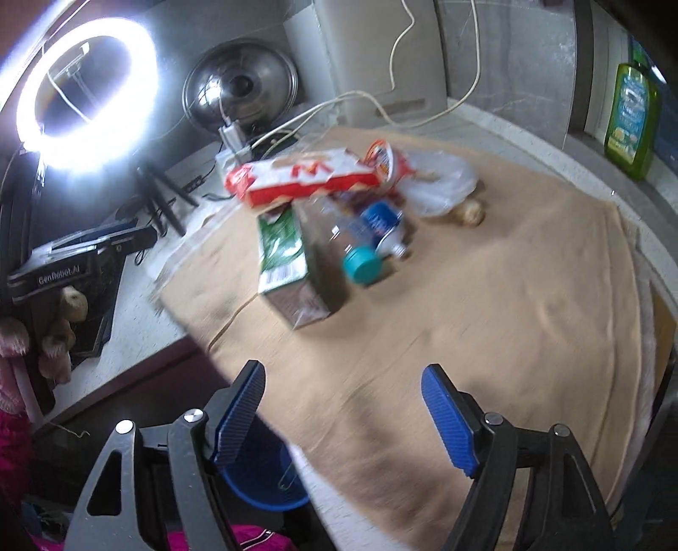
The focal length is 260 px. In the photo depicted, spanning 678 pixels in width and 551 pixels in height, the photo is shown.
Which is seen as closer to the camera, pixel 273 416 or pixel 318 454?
pixel 318 454

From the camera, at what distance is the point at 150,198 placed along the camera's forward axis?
1.197 ft

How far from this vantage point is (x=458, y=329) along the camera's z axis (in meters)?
0.20

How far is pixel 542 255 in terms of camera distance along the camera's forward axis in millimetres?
221

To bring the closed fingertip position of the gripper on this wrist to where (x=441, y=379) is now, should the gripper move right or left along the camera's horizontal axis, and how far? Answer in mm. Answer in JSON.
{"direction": "right", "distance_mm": 39}

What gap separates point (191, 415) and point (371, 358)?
0.508 feet

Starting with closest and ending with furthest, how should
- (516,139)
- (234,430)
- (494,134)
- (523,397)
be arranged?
1. (234,430)
2. (523,397)
3. (516,139)
4. (494,134)

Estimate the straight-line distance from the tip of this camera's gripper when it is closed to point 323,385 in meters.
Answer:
0.08

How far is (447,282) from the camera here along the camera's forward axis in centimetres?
23.4

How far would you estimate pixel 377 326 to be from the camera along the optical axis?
222mm

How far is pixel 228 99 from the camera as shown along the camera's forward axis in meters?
0.47

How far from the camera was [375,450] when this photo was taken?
0.16 metres

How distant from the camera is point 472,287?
0.22 metres

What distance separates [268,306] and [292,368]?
7.8 cm

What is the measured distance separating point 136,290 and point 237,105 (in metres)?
0.50

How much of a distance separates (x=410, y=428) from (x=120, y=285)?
0.56m

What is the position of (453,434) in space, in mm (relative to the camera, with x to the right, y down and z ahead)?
(39, 49, 75)

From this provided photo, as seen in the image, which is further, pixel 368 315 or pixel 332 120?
pixel 332 120

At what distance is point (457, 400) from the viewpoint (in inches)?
3.23

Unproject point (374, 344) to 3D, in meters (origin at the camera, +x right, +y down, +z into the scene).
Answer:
(0.027, 0.043, 0.212)

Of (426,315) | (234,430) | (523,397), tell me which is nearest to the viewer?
(234,430)

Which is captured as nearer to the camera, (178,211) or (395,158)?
(395,158)

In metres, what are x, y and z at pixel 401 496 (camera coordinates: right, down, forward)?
(0.041, 0.144, 0.140)

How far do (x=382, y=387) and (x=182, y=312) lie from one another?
0.841 ft

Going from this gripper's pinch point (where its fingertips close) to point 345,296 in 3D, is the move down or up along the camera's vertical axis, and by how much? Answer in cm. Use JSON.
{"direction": "up", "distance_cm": 3.3}

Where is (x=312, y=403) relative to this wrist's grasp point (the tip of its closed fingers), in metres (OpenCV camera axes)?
(-0.025, 0.052, 0.065)

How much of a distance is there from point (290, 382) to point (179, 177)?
0.71m
